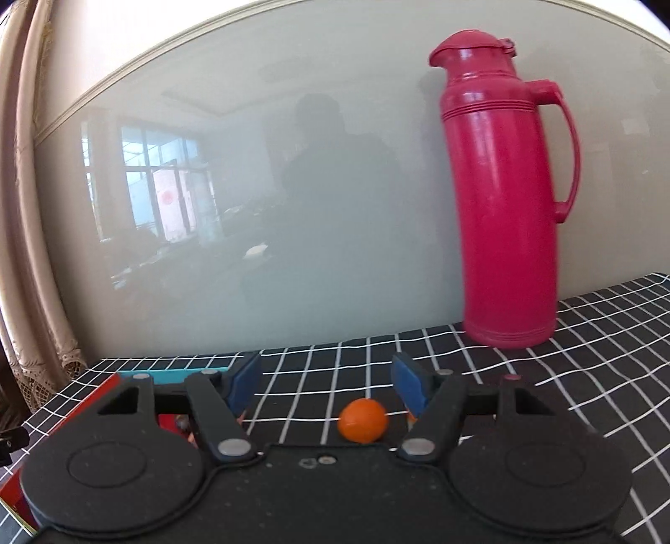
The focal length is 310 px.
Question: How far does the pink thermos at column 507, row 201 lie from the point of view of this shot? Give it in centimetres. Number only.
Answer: 28.4

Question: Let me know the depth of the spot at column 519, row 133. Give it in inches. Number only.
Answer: 10.1

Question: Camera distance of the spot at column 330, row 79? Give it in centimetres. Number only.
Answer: 37.0

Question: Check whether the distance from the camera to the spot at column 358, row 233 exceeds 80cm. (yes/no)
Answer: No

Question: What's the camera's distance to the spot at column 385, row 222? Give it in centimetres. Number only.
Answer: 41.9

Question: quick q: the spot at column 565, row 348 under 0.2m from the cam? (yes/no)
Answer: No

